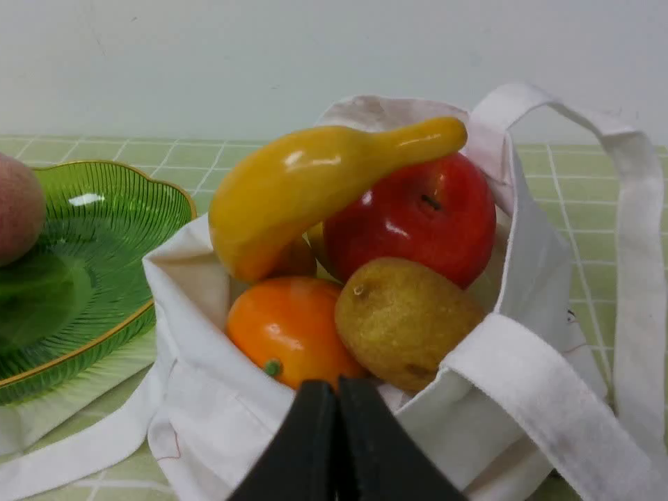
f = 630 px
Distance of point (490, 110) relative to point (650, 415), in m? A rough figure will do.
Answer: 0.16 m
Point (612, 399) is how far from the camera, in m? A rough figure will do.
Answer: 0.32 m
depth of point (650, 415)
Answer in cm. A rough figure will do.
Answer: 31 cm
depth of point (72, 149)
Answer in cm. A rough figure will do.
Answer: 56 cm
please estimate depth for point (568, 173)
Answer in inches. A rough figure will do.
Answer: 20 in
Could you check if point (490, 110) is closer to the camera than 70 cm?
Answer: Yes
